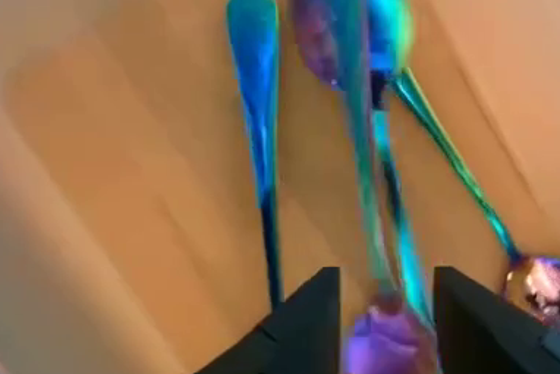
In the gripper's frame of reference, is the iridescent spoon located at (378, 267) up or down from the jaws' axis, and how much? down 3.4 centimetres
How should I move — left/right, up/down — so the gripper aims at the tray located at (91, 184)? left 11.5 centimetres, then up 0.1 centimetres
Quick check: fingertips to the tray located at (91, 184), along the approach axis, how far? ~8.6 centimetres
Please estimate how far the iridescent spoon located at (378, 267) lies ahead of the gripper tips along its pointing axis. ~8.2 centimetres
